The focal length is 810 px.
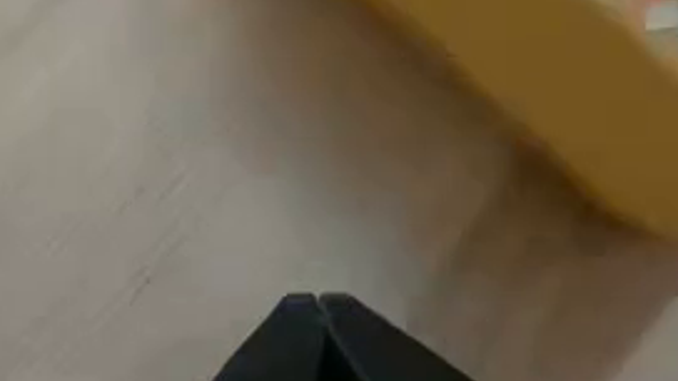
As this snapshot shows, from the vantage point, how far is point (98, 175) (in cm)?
12.2

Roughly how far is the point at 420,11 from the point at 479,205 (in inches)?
1.33

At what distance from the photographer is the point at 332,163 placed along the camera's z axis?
0.132 m

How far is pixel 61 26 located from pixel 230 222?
0.041m

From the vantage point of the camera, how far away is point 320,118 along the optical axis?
13.2cm

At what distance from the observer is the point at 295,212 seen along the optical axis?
0.130 metres

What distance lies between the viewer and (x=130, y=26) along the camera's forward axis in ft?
0.414

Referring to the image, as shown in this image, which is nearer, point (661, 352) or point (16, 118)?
point (16, 118)

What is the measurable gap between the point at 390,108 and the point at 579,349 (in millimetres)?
51

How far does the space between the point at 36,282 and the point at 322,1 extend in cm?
6.4

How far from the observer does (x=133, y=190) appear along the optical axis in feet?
0.406

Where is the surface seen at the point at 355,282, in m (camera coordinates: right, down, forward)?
(0.002, 0.015, 0.131)

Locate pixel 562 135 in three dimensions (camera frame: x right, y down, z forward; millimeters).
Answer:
(35, -9, 132)

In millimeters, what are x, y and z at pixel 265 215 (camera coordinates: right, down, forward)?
(-12, 4, 129)

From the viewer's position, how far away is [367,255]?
13.2cm

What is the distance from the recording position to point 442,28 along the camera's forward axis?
12.8 cm

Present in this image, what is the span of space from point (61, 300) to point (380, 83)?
2.42 inches

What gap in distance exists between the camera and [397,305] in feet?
0.435
